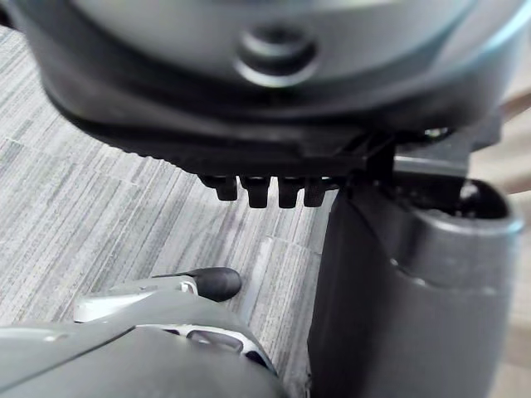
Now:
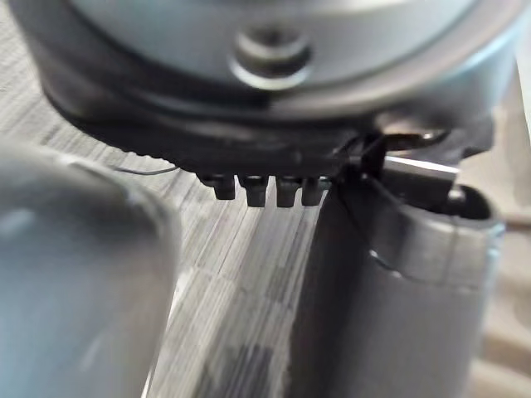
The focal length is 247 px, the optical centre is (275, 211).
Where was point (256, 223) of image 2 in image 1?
hidden
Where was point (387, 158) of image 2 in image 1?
moved
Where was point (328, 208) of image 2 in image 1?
on the gripper
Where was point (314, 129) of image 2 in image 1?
on the gripper
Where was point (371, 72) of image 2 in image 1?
moved
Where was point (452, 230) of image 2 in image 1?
moved
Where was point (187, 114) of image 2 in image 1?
on the gripper
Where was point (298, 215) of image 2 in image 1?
hidden
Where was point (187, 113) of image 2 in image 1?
on the gripper
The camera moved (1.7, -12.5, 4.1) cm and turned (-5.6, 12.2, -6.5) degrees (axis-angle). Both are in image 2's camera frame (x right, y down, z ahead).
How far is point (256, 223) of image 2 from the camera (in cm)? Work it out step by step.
Same point in image 1: hidden, so can't triangulate
Estimated depth: about 67.0 cm
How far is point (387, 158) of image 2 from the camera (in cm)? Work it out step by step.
Same point in image 1: it moved, so can't triangulate
Estimated depth: about 5.4 cm
